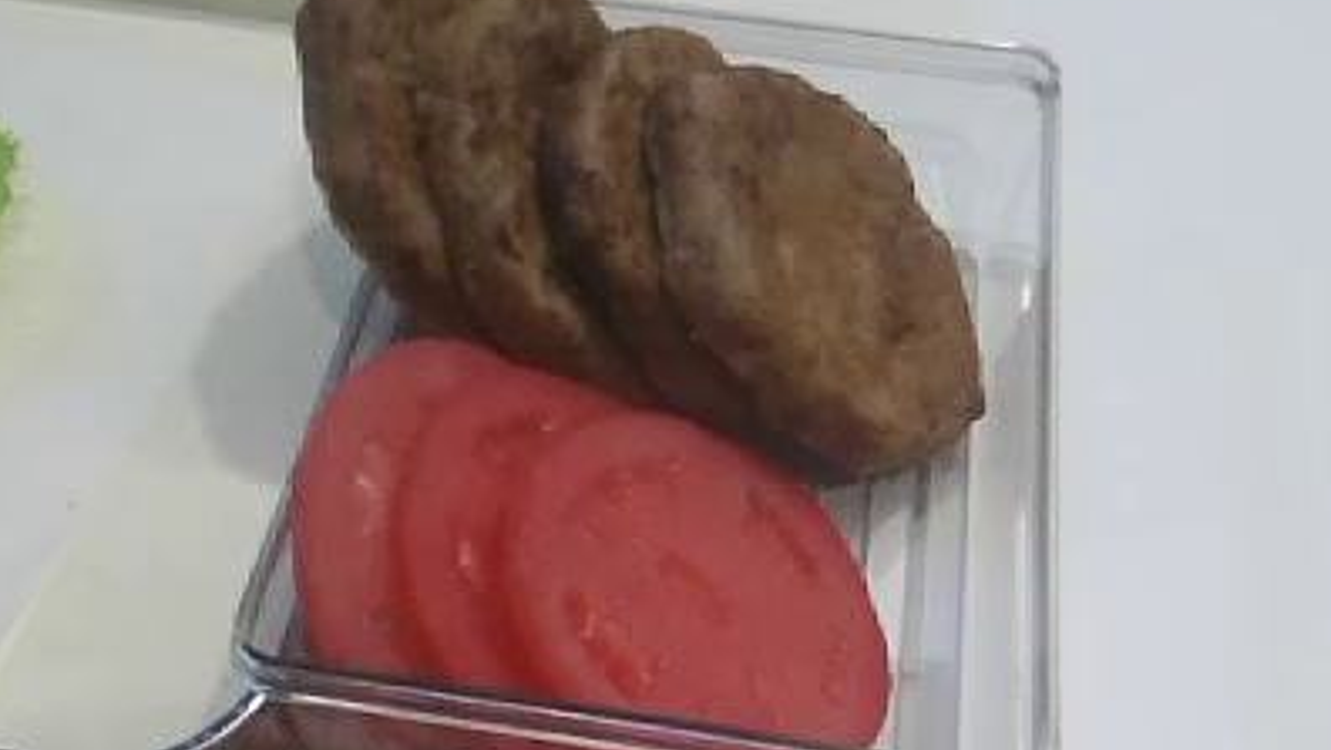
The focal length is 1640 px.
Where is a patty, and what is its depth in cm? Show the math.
Location: (815, 274)
Opposite edges: (702, 70), (912, 458)
Span in pixels = sqrt((912 - 702)^2 + (458 - 70)^2) = 441 px
Physical span: about 8.8 cm
Depth = focal length * physical span / span in pixels = 1640 * 8.8 / 441 = 32.7 cm
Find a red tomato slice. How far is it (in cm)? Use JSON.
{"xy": [680, 580], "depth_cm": 29.1}
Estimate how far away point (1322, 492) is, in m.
0.355
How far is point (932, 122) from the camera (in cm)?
39.9
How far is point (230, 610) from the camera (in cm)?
32.5
